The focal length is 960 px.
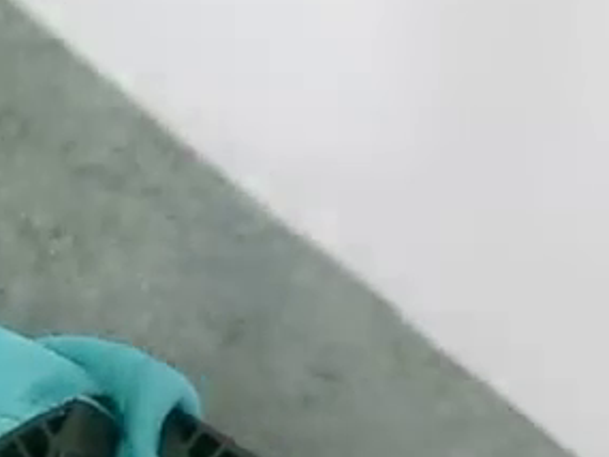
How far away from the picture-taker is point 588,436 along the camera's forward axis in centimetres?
39.1

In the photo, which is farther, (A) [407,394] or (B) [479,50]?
(A) [407,394]

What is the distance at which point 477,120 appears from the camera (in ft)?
1.002

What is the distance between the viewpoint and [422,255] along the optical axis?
0.351 meters

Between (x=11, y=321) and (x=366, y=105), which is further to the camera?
(x=366, y=105)

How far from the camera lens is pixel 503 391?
0.377m

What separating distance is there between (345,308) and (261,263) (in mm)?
36

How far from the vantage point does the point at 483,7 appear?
281mm

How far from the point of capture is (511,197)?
1.060ft

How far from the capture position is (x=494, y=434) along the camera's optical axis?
1.201 ft

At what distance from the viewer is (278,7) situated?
0.297 m

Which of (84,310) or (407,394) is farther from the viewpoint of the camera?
(407,394)

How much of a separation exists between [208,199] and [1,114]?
0.075 m

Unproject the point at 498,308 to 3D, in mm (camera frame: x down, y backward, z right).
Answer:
(29, -357, 69)

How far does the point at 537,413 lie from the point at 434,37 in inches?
6.49

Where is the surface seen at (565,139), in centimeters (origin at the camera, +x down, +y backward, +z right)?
(-2.6, -30.2, 7.7)

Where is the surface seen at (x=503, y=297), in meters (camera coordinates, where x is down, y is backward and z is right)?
(0.025, -0.354, 0.070)

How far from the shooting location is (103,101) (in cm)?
31.3

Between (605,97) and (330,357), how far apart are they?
120 millimetres

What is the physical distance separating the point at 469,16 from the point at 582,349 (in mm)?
139
